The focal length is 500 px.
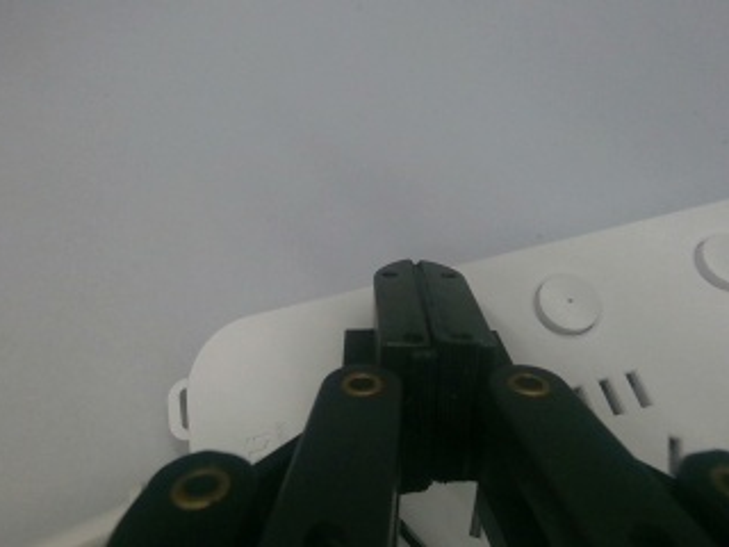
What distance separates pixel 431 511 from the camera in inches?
3.20

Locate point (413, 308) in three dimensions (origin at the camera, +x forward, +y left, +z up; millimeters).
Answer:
(85, -8, -6)

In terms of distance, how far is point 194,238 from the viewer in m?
0.167

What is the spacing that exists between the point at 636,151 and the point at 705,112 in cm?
3.8

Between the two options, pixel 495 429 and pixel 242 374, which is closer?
pixel 495 429

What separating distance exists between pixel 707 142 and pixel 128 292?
0.703ft

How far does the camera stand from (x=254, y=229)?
168 millimetres

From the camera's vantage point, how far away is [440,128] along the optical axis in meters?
0.189

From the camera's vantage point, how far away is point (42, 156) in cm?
18.2

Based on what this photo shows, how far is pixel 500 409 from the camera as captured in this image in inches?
2.60

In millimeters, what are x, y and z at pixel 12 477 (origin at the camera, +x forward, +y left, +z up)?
(131, 95, -55)

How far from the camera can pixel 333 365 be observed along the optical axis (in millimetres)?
113

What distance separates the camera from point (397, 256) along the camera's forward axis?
0.538 ft

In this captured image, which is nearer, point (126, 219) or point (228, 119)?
point (126, 219)

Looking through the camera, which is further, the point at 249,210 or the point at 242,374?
the point at 249,210

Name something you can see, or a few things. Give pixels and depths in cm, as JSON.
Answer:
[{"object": "power strip", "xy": [675, 331], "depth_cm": 11.7}]

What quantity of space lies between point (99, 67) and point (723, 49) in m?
0.264

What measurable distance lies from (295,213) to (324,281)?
0.094ft
